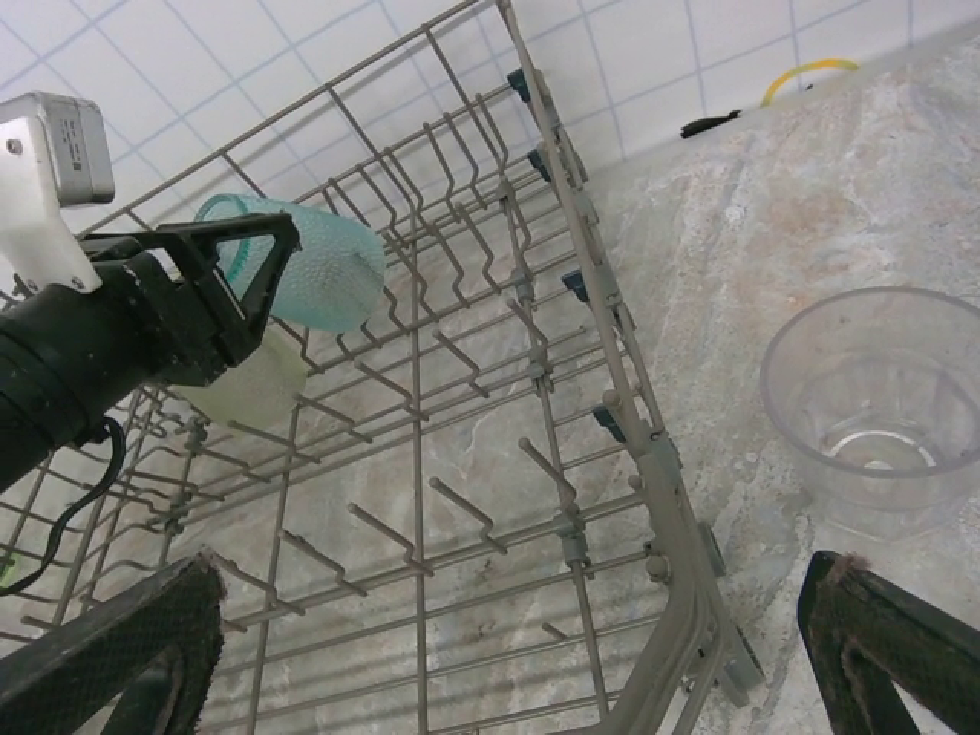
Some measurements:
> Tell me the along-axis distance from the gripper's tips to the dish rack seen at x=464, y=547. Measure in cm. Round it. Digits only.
20
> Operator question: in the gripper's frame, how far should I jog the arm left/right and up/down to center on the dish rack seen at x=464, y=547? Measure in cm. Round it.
left: 2 and down: 18
